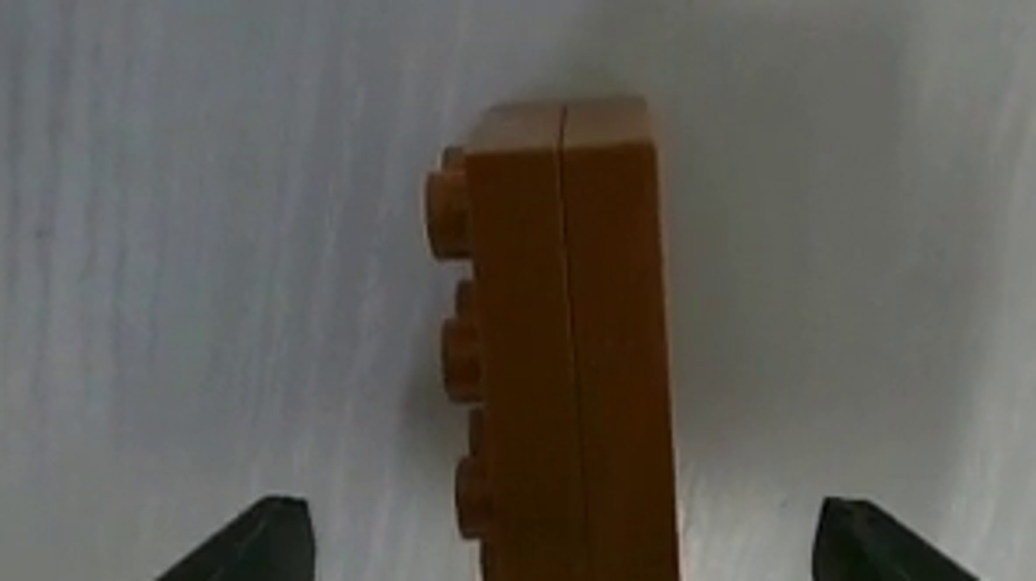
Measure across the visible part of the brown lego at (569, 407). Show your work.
Physical size ≈ 2.0 cm
Endpoints: (470, 414), (666, 402)
Size in pixels = sqrt((666 - 470)^2 + (414 - 402)^2) = 196 px
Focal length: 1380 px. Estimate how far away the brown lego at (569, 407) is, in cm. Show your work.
Depth = focal length * physical size / size in pixels = 1380 * 2.0 / 196 = 14.1 cm
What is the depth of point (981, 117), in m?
0.160
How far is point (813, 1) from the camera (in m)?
0.156
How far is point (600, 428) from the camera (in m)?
0.139
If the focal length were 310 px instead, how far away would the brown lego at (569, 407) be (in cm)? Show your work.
Depth = focal length * physical size / size in pixels = 310 * 2.0 / 196 = 3.2 cm
